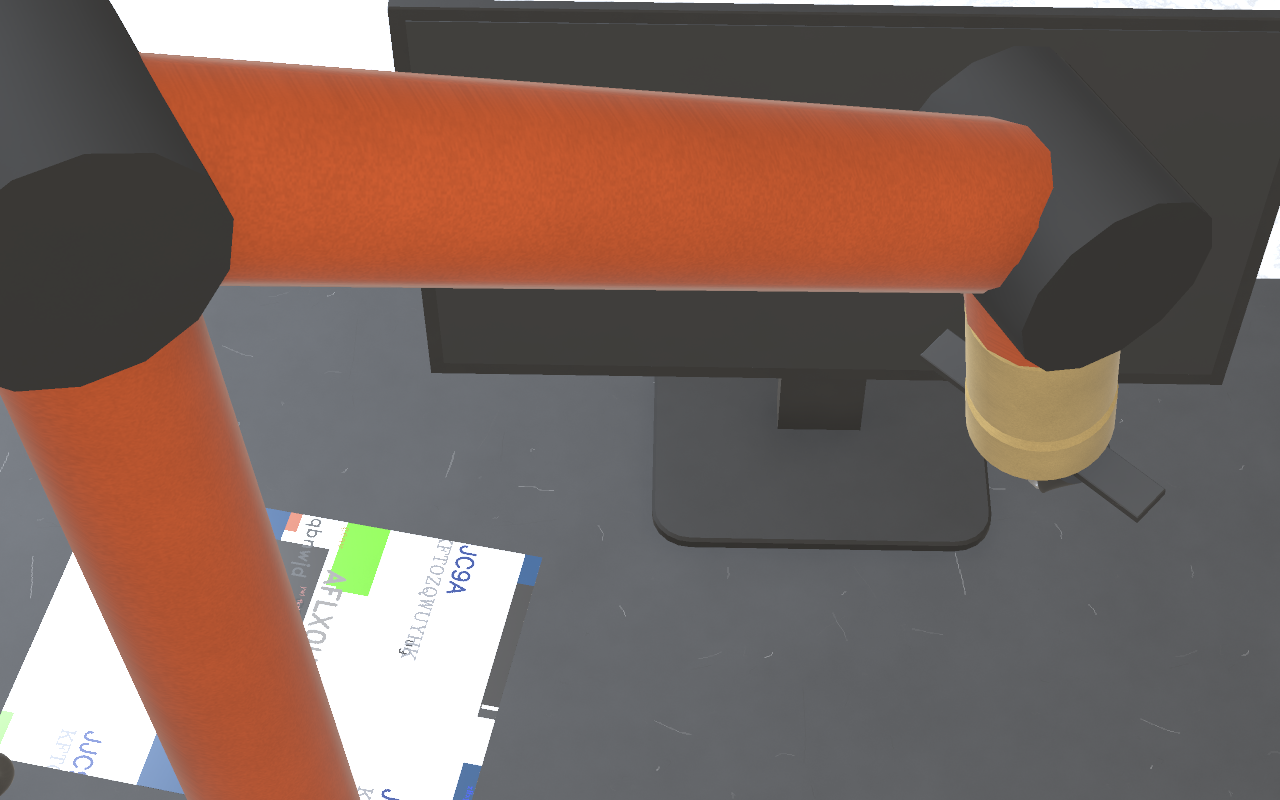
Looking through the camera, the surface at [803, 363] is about 1.44 m away.
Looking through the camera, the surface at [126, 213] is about 0.62 m away.
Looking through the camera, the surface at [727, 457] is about 1.50 m away.
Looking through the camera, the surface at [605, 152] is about 0.74 m away.
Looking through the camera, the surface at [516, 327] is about 1.42 m away.
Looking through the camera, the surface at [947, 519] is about 1.46 m away.
